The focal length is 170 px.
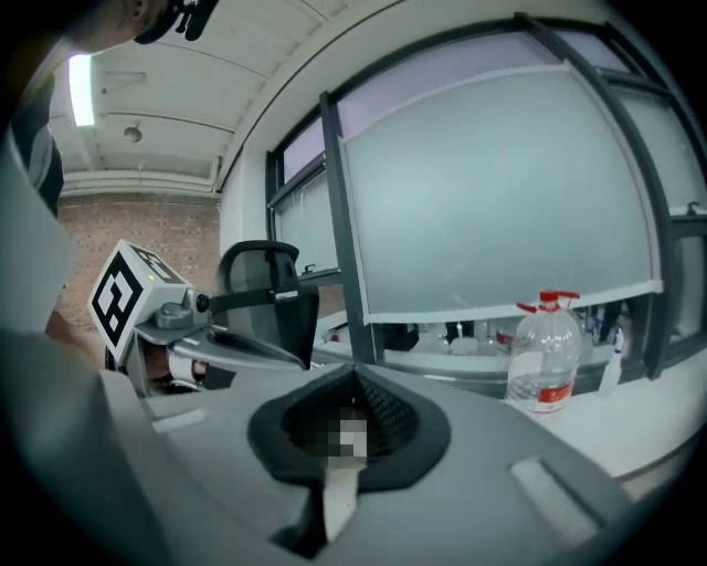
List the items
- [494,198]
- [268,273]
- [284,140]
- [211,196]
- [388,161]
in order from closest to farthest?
[268,273], [494,198], [388,161], [284,140], [211,196]

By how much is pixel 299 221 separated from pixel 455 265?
1.189 m

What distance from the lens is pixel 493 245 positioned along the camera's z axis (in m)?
0.589

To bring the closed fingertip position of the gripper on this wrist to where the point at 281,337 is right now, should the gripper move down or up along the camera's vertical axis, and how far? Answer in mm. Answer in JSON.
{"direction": "down", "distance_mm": 146}

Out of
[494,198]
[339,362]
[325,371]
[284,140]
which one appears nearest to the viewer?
[325,371]

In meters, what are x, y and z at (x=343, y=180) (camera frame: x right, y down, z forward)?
(-0.076, -0.646, 0.972)

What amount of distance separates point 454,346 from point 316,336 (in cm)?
112.6

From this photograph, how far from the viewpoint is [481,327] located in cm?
78.4

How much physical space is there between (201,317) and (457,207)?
2.956 ft

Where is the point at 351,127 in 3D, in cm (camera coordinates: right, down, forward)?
(-2.2, -109.9, 94.0)

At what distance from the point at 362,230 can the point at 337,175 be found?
0.397 metres

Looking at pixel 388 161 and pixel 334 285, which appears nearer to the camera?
pixel 388 161

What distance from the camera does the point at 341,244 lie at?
3.151ft

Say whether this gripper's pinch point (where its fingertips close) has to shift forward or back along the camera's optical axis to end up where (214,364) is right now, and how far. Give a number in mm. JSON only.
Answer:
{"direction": "back", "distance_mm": 19}

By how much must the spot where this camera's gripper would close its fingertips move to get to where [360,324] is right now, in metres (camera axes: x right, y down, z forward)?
(0.040, 0.197, 0.845)

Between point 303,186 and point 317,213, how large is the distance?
322 millimetres

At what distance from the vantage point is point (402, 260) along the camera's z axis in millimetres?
845

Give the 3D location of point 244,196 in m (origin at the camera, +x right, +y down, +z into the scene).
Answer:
(-1.056, -0.818, 1.325)

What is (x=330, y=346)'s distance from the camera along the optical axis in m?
1.393

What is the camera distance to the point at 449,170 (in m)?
0.652

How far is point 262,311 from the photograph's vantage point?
46.5 centimetres

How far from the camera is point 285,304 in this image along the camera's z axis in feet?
1.807

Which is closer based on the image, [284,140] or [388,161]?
[388,161]

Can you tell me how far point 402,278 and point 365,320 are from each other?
332 millimetres

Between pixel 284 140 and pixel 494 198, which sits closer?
pixel 494 198

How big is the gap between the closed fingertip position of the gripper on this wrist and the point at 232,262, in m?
0.452

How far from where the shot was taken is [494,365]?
2.259 feet
